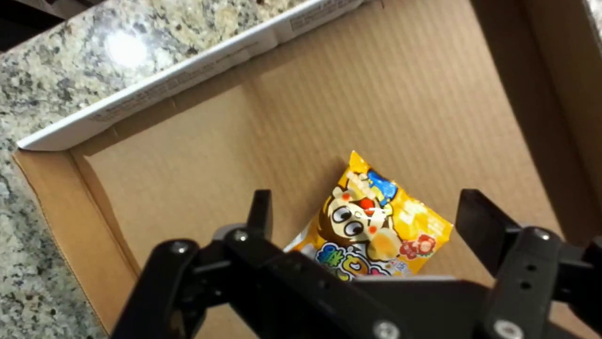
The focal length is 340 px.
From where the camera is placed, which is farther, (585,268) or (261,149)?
(261,149)

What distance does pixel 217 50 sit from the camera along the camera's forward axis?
0.630ft

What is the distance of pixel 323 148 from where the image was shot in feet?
0.769

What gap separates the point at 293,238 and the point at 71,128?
0.154 meters

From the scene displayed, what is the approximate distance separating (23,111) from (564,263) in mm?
311

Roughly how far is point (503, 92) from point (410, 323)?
0.206 m

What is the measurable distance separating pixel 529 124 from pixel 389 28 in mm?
113

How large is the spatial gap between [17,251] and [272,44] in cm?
24.0

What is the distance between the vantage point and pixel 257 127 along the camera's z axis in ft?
0.765

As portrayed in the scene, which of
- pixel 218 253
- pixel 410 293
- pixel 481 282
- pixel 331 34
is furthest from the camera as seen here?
pixel 481 282

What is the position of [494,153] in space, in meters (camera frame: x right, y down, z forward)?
(0.129, -0.011, 0.233)

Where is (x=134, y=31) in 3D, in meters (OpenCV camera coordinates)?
(-0.112, -0.092, 0.229)

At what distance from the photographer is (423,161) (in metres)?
0.235

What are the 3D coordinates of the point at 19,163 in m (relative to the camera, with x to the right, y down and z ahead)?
(-0.166, -0.004, 0.202)

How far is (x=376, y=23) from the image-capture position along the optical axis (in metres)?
0.225

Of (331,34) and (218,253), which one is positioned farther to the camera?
(331,34)

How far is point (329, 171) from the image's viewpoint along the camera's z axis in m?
0.236

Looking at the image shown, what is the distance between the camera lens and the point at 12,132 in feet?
0.791

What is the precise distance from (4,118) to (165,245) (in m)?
0.219

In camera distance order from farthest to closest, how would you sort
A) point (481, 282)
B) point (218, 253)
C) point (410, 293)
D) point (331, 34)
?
point (481, 282) > point (331, 34) > point (218, 253) > point (410, 293)

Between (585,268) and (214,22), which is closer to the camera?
(585,268)

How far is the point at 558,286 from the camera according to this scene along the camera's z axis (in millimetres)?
110

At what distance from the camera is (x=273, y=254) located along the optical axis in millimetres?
101
